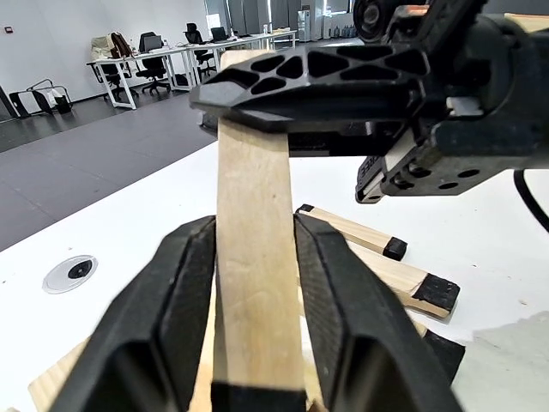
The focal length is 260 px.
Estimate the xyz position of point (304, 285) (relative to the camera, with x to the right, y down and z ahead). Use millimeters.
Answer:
(10, 22, 81)

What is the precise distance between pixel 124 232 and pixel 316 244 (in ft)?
1.23

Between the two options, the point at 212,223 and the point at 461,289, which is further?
the point at 461,289

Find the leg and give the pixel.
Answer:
(255, 258)

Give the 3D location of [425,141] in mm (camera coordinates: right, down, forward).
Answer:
(53, -26, 90)

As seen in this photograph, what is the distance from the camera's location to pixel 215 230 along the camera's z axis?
0.09 metres

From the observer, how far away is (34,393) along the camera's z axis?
0.598ft

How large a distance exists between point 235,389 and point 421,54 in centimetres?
13.2

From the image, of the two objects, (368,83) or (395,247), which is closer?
(368,83)

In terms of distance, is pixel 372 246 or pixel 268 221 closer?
pixel 268 221

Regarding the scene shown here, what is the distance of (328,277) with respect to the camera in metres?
0.06

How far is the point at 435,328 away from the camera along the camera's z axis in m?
0.22

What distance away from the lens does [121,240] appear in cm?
35.9

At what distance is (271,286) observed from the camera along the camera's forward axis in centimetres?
8.6

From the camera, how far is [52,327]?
255mm

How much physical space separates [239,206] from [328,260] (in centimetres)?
4.1

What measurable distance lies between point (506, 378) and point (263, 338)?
211 mm

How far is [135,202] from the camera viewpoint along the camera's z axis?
442mm
